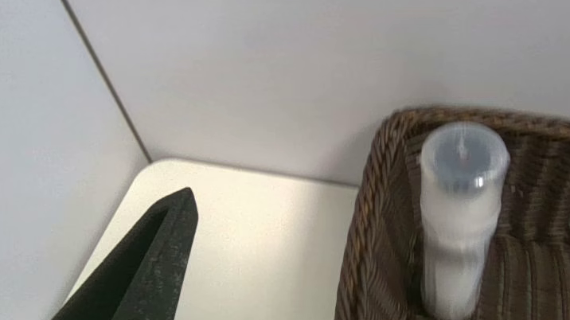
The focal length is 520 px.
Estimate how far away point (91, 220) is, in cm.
41.4
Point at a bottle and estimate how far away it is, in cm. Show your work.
Pixel: (466, 236)
Opposite edges: (421, 214), (494, 229)
Apparent size = sqrt((494 - 421)^2 + (229 - 214)^2) = 75 px
True size: about 3.9 cm
Distance from the camera = focal length * true size / apparent size = 520 * 3.9 / 75 = 27.0 cm
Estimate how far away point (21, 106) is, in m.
0.33
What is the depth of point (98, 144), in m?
0.41
